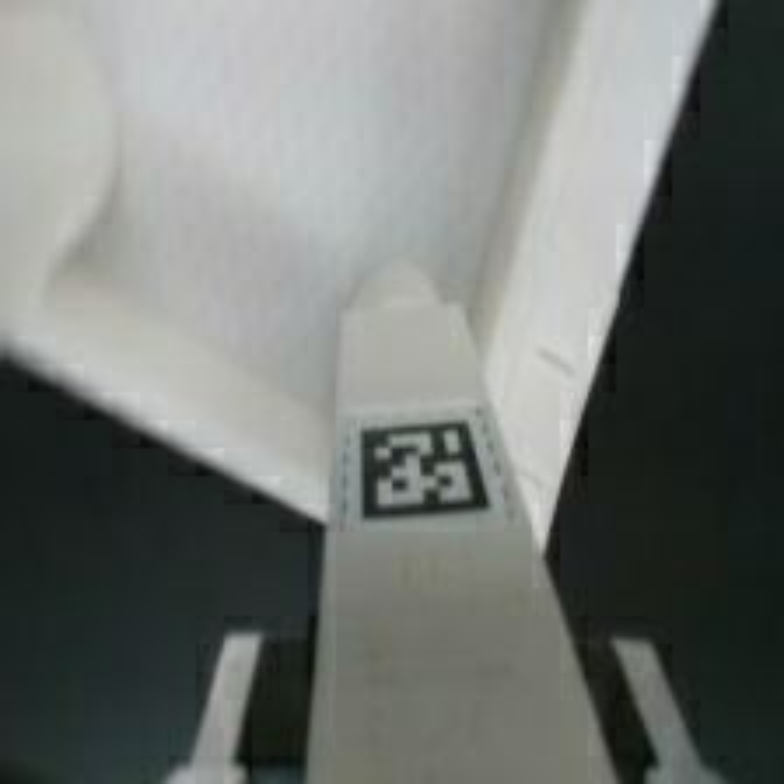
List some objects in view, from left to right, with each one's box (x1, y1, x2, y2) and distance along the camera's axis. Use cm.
1. white rounded plastic object: [0, 0, 116, 336], 12.1 cm
2. white tray: [7, 0, 714, 542], 15.7 cm

